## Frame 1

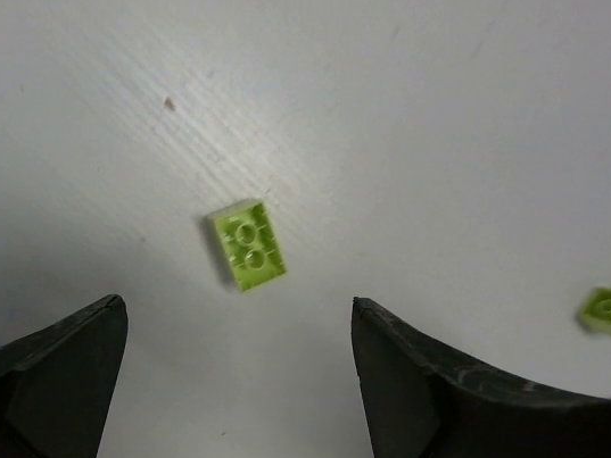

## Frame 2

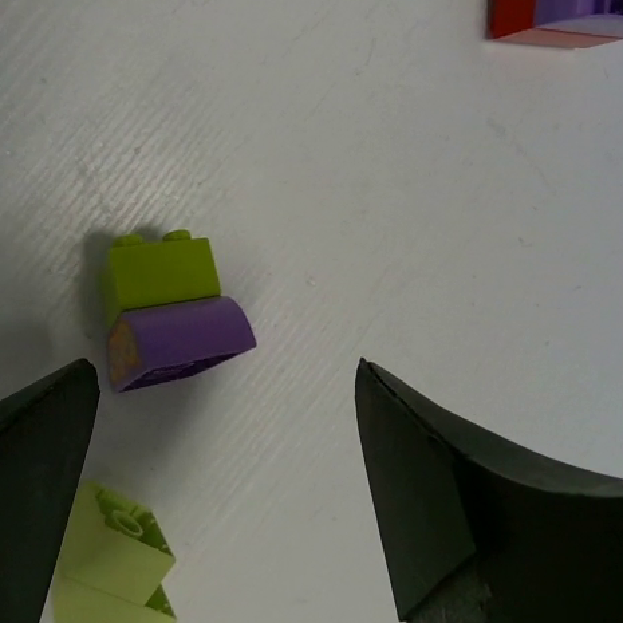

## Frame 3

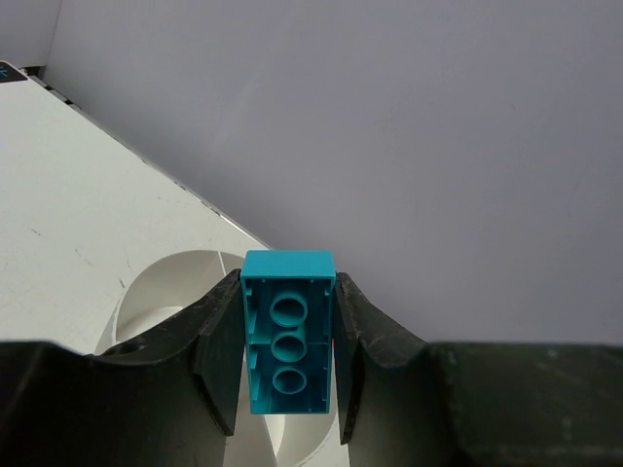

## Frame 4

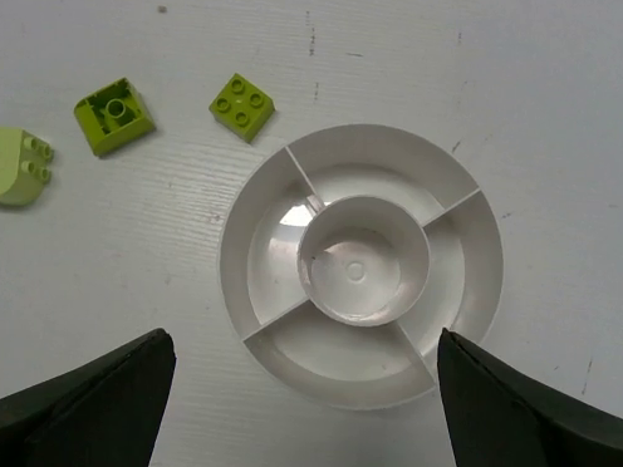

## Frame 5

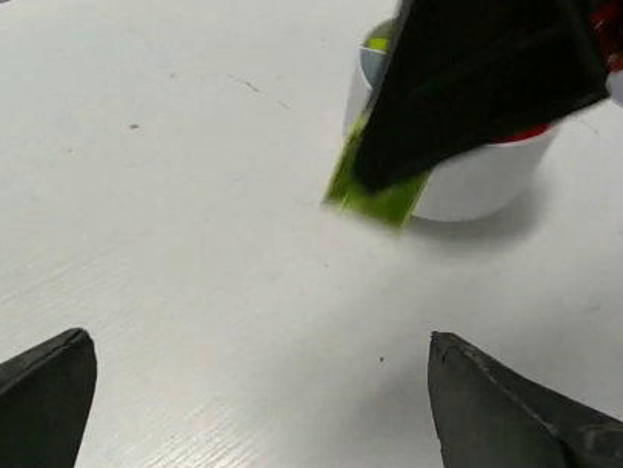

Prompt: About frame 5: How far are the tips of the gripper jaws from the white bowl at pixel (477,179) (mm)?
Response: 293 mm

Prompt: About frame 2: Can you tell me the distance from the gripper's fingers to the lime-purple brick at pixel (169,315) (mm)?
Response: 23 mm

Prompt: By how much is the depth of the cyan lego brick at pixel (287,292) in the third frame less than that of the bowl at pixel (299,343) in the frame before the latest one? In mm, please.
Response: 195 mm

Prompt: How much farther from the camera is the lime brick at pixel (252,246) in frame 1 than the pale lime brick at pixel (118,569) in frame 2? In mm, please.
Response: 94 mm

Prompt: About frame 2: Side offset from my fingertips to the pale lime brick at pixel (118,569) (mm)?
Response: 35 mm left

